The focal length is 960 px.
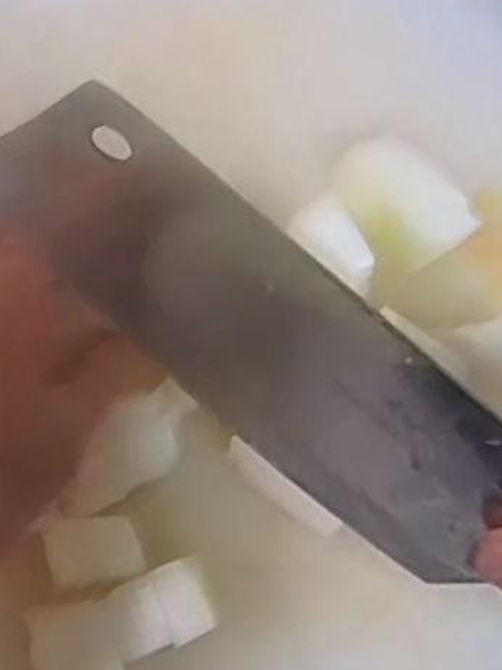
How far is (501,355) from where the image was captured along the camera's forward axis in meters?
0.37

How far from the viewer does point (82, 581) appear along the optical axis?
0.32 meters

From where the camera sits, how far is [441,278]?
386 millimetres

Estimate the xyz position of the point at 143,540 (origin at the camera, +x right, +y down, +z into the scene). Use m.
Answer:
(-0.038, 0.072, 0.338)

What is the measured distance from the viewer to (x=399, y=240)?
38.1 cm

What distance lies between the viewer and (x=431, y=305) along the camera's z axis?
384 millimetres

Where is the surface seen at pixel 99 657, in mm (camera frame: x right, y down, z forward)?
(-49, 105, 315)

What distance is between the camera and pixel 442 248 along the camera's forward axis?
38.3 centimetres

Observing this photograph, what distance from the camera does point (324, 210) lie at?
0.34 meters

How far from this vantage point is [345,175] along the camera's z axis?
385mm

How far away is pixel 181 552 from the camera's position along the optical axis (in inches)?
13.29
